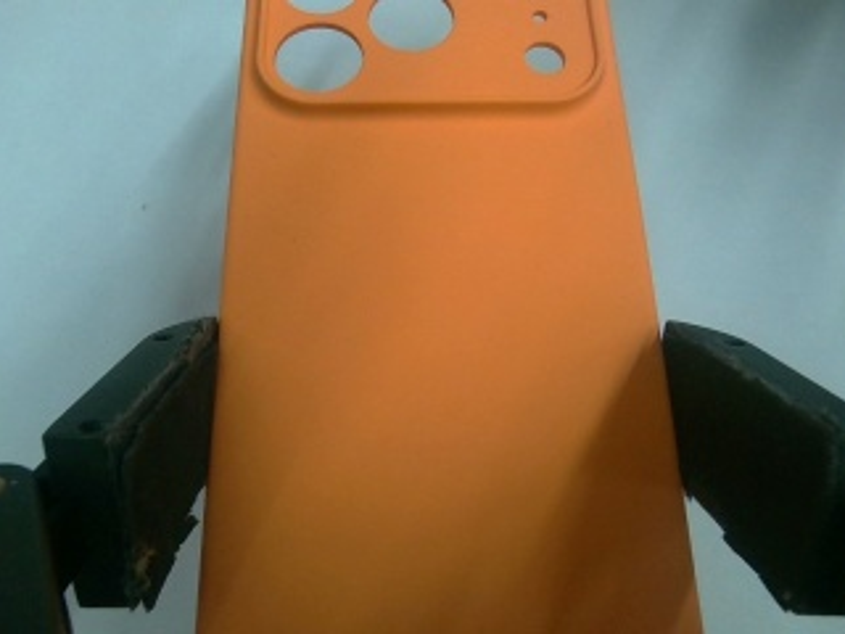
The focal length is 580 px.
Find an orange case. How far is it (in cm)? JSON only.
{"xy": [447, 497], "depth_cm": 7.8}
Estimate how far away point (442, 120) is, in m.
0.094
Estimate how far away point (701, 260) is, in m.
0.160
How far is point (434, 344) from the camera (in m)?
0.084
